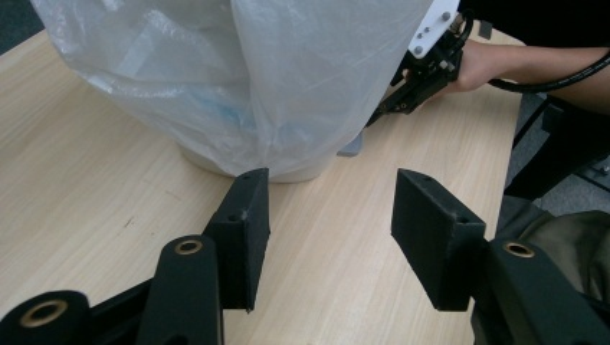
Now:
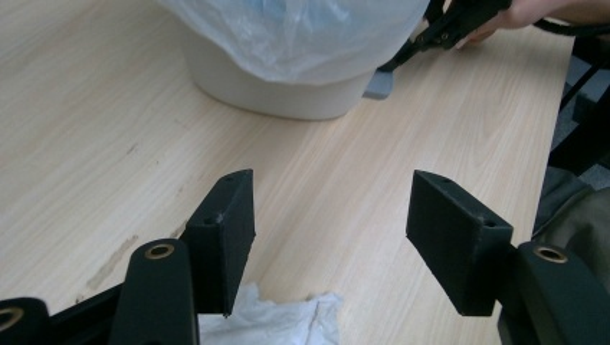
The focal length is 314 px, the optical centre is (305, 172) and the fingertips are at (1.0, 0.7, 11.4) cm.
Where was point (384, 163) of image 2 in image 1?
[357, 216]
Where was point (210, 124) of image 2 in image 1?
[199, 192]
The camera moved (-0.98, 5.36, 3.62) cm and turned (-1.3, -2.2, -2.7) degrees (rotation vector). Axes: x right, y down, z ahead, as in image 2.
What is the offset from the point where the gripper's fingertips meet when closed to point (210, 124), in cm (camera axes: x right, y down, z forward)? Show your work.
In image 1: (199, 192)
Lens distortion: small
Without the rotation = (199, 192) rotated by (1.3, 2.2, 2.7) degrees = (212, 180)
Shift in y = 180 - 124 = 56 px
Pixels from centre = 180 - 172 = 8 px
Depth = (focal length * move down - pixels from centre * move ahead) / shift = (314 * 5.36 - 8 * 3.62) / 56 = (1683.04 - 28.96) / 56 = 1654.08 / 56 = 29.5 cm
Right of the camera = (x - centre x) * depth / focal length = (210 - 305) * 29.5 / 314 = -8.9 cm
Down from the camera = (y - centre y) * depth / focal length = (124 - 172) * 29.5 / 314 = -4.5 cm
Offset = (right, down, depth) - fingertips = (-8.9, -4.5, 29.5) - (1.0, 0.7, 11.4) = (-9.9, -5.2, 18.1) cm
Between the fingers? no
